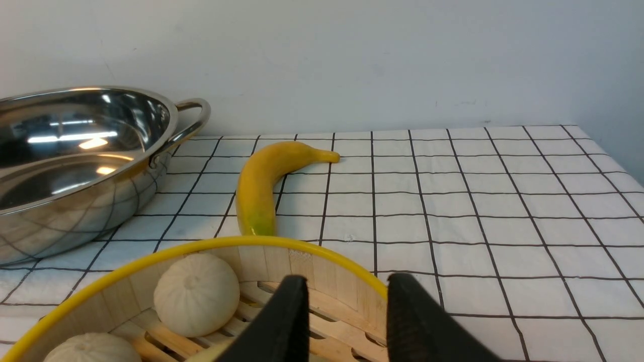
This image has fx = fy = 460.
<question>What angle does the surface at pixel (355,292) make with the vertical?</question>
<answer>Roughly 1 deg.</answer>
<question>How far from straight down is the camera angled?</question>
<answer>Roughly 59 deg.</answer>
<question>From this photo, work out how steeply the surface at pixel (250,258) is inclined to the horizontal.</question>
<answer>Roughly 88 deg.</answer>
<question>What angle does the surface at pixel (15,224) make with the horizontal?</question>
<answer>Roughly 60 deg.</answer>
